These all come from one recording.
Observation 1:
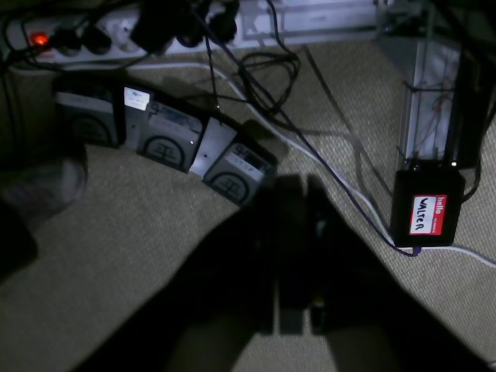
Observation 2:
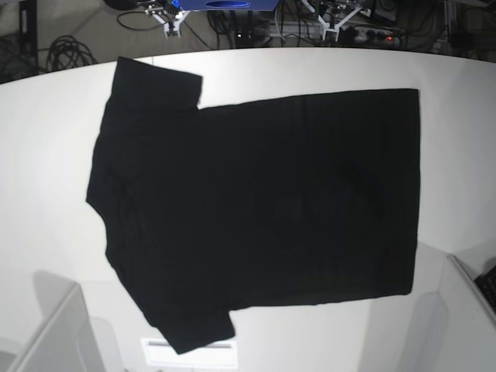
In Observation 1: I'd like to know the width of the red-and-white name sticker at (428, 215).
roughly 5.2cm
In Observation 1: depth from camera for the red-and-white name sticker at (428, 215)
roughly 58.5cm
